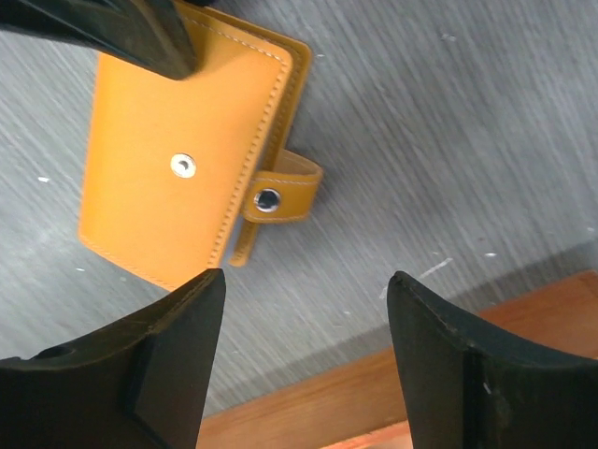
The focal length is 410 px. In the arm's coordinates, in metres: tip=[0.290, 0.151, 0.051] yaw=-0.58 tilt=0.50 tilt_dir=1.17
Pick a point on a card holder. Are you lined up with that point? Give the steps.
Card holder: pixel (195, 177)
Where the gripper would land: (312, 235)
Gap right in the image ≈ -0.041 m
Gap up in the image ≈ 0.034 m
Image right, in the arm's axes = (cos(yaw), sin(yaw)) = (cos(-0.58), sin(-0.58)) = (0.836, -0.548)
Image up, in the arm's axes = (-sin(yaw), cos(yaw)) = (0.548, 0.836)
Move = gap right * image right + gap up * image up = -0.041 * (0.836, -0.548) + 0.034 * (0.548, 0.836) = (-0.016, 0.051) m
Goal = tip + move = (0.290, 0.151) + (-0.016, 0.051) = (0.274, 0.202) m
Distance to move = sqrt((-0.016)^2 + 0.051^2) = 0.053 m
Lined up (within 0.02 m)? 0.053 >= 0.02, so no
